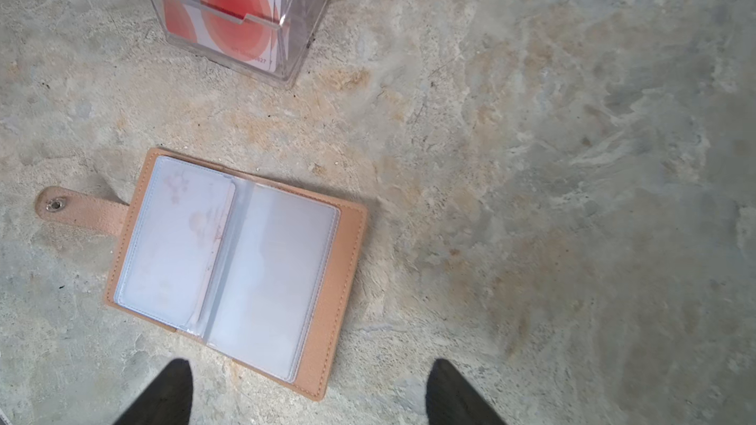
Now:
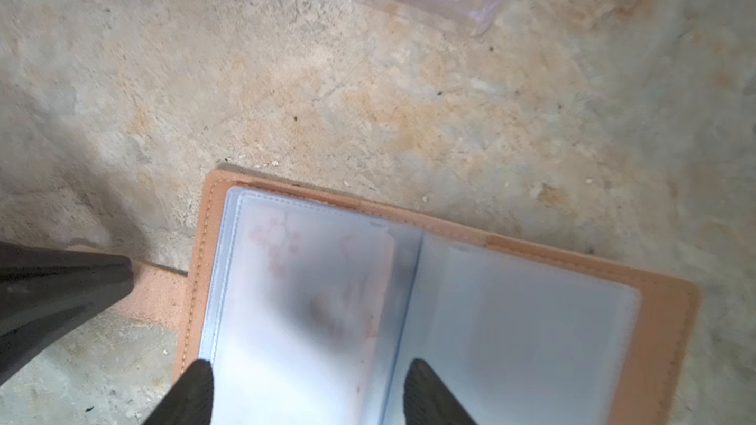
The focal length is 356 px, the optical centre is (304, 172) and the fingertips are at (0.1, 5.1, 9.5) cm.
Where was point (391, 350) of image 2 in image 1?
[228, 248]
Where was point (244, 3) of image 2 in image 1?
[181, 67]
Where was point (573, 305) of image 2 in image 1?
[311, 218]
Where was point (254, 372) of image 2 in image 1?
[155, 258]
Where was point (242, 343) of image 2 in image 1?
[151, 242]
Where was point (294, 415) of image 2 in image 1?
[173, 284]
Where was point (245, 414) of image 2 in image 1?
[146, 282]
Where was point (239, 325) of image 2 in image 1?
[151, 231]
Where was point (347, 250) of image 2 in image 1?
[211, 190]
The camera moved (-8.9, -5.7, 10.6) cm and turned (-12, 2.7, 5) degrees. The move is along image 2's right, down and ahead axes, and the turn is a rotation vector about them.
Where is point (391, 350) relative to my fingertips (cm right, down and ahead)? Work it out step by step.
In image 1: (228, 248)
Lens distortion: small
Corrected for the turn = (228, 248) rotated by (12, -2.7, -5) degrees = (216, 180)
Parallax in x = 216 − 391 = -175 px
Pixels from centre = 216 − 304 = -88 px
Depth = (focal length × move right − pixels from centre × move ahead) ÷ parallax = (356 × (-8.9) − (-88) × 10.6) ÷ (-175) = (-3168.4 − (-932.8)) ÷ (-175) = -2235.6 ÷ (-175) = 12.8 cm
Right of the camera ≈ 3.1 cm
Down from the camera ≈ 5.9 cm
Offset = (right, down, depth) − fingertips = (3.1, 5.9, 12.8) − (0.1, 5.1, 9.5) = (3.0, 0.8, 3.3) cm
Would closing now pinch that exact spot? no
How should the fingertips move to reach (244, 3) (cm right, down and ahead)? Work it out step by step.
In image 1: (181, 67)
Lens distortion: small
Corrected for the turn = (181, 67) rotated by (12, -2.7, -5) degrees = (137, -10)
Parallax in x = 137 − 244 = -107 px
Pixels from centre = 137 − 304 = -167 px
Depth = (focal length × move right − pixels from centre × move ahead) ÷ parallax = (356 × (-8.9) − (-167) × 10.6) ÷ (-107) = (-3168.4 − (-1770.2)) ÷ (-107) = -1398.2 ÷ (-107) = 13.1 cm
Right of the camera ≈ -2.2 cm
Down from the camera ≈ -5.8 cm
Offset = (right, down, depth) − fingertips = (-2.2, -5.8, 13.1) − (0.1, 5.1, 9.5) = (-2.3, -10.9, 3.6) cm
Would closing now pinch that exact spot? no
